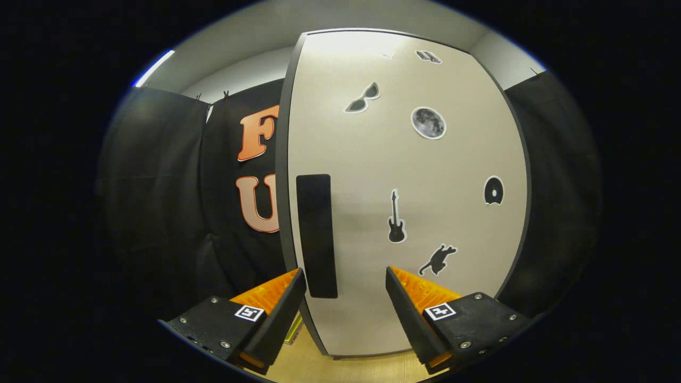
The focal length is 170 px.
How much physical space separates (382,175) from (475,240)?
0.521 ft

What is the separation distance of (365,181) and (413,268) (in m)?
0.133

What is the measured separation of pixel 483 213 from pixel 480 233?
0.101 ft

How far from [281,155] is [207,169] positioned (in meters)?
0.933

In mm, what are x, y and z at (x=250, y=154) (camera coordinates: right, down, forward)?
(-458, -245, 737)

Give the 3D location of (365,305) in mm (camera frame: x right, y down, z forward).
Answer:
(28, 166, 192)

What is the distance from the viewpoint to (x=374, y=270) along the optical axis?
187 millimetres

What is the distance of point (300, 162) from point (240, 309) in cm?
16.8

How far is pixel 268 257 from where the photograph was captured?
769mm

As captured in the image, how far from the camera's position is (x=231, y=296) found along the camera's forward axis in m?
0.744

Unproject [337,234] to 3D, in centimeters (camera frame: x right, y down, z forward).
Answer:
(-0.8, 4.5, 18.6)

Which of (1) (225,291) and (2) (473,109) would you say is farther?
(1) (225,291)

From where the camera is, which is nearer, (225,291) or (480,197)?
(480,197)

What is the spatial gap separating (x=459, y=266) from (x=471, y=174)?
0.452 feet

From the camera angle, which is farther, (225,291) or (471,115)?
(225,291)

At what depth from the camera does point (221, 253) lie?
0.776 meters

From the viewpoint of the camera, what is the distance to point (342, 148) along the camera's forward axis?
18.1 centimetres

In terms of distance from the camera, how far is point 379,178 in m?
0.179

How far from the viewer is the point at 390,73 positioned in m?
0.168

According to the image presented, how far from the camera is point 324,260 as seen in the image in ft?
0.548

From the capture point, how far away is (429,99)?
0.167 metres
